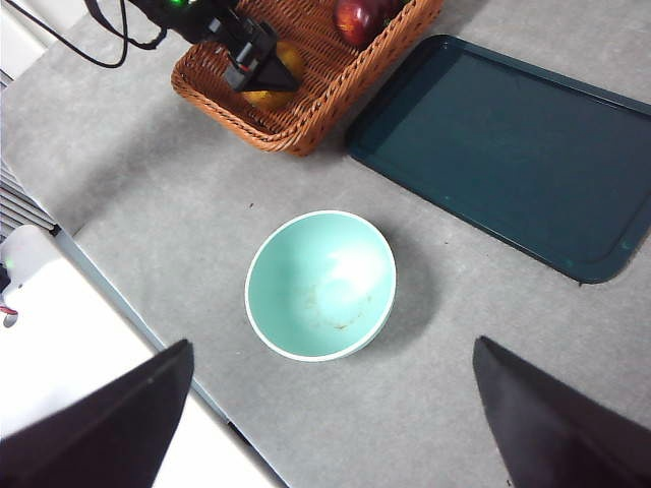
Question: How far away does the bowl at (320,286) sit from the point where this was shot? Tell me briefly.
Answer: Approximately 40.5 centimetres.

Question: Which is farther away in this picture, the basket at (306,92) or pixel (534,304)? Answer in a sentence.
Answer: The basket at (306,92) sits farther back.

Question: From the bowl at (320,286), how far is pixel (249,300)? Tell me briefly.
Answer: Best guess: 6.9 centimetres.

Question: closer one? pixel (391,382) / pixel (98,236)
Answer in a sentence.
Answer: Pixel (391,382) is closest.

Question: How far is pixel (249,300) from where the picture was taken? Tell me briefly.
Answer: 36.6 centimetres from the camera.

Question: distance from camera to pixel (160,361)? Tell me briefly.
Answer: 10.6 centimetres or so.

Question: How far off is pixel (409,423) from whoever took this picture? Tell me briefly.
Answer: Around 33.8 centimetres.

